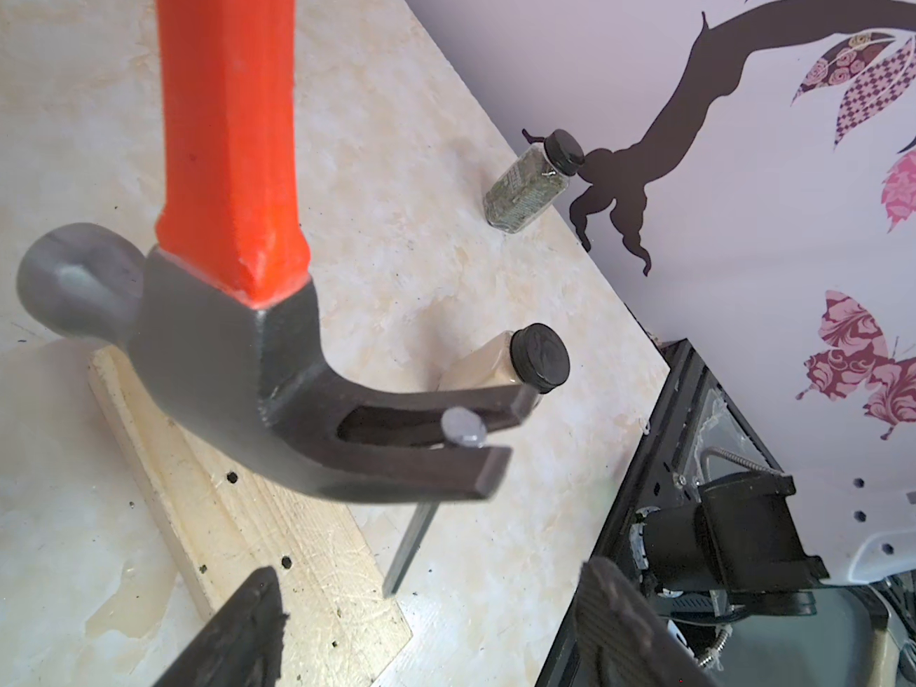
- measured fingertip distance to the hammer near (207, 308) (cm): 6.7
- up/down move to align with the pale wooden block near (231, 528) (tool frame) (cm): down by 9.6
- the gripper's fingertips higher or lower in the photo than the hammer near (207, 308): lower
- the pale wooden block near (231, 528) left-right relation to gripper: left
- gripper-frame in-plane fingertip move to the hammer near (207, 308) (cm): left by 3.6; up by 5.5
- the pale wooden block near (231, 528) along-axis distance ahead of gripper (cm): 10.0
